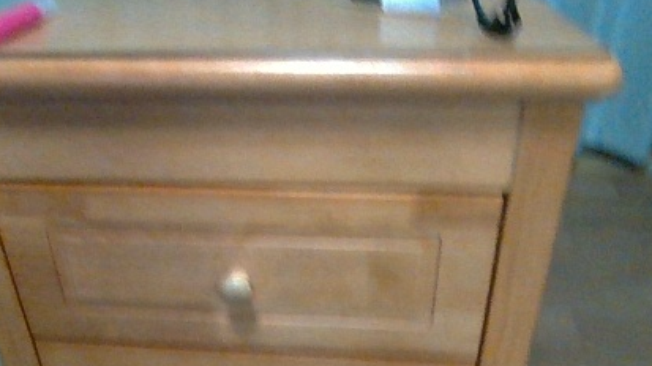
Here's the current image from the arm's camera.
- Need the drawer at <381, 275>'s length. I need it in centimeters. Roughly is fine. Spell it out.
- thirty-six centimetres
- Estimate the camera's range to the pink marker. I need it in centimeters. Roughly is fine. Spell it out.
- forty-three centimetres
